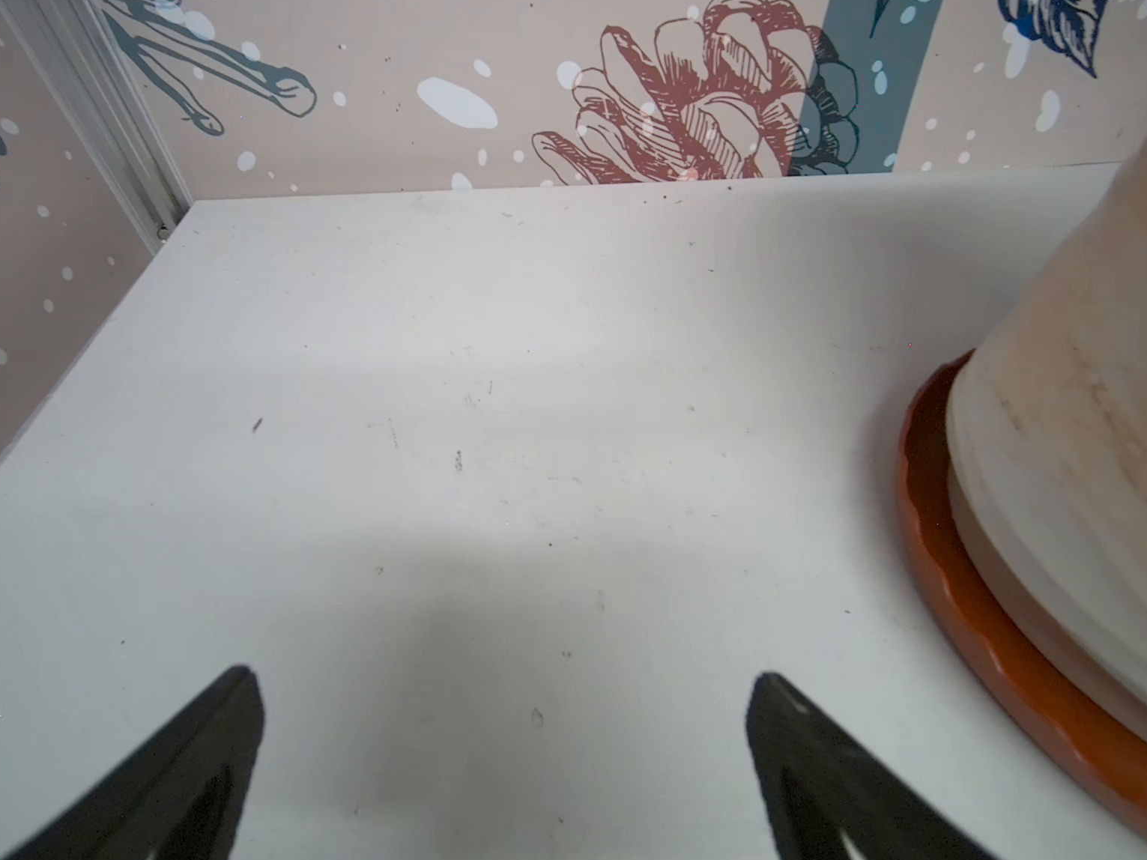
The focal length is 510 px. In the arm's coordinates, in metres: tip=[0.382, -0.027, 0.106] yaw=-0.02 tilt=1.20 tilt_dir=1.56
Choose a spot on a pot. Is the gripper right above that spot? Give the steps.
Pot: at (1106, 432)
Where the gripper would land: (518, 777)
Offset right in the image: about 0.173 m
Offset up in the image: about 0.064 m
Image right, in the arm's axes = (cos(yaw), sin(yaw)) = (cos(-0.02), sin(-0.02)) = (1.000, -0.020)
Image up, in the arm's axes = (-sin(yaw), cos(yaw)) = (0.020, 1.000)
Move = offset right * image right + offset up * image up = 0.173 * (1.000, -0.020) + 0.064 * (0.020, 1.000) = (0.174, 0.061) m
Target = tip + move = (0.382, -0.027) + (0.174, 0.061) = (0.556, 0.034) m
Length of the move = sqrt(0.174^2 + 0.061^2) = 0.184 m
Lined up (within 0.02 m)? 0.184 >= 0.02, so no
